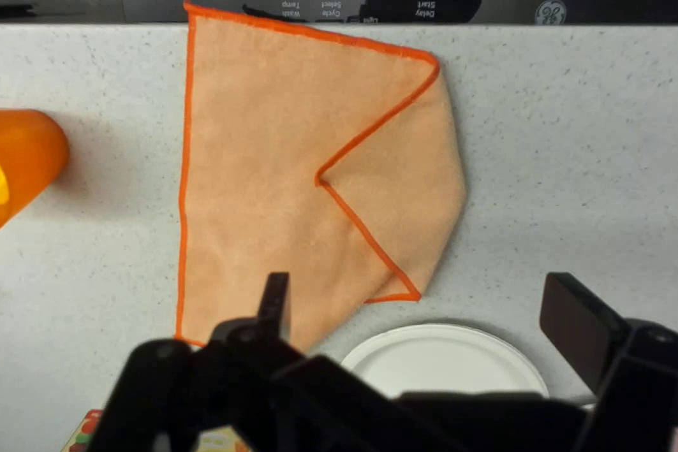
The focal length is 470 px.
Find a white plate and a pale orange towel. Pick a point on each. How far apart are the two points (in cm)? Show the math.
White plate: at (432, 357), depth ≈ 38.8 cm
Pale orange towel: at (324, 183), depth ≈ 33.0 cm
Offset across the image ≈ 16.5 cm
Depth offset = 38.8 − 33.0 = 5.8 cm
Straight-line distance = √(offset across the image² + depth offset²) = √(16.5² + 5.8²) = 17.5 cm
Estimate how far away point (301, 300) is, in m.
0.369
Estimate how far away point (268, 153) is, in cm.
33.0
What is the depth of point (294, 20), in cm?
35.2
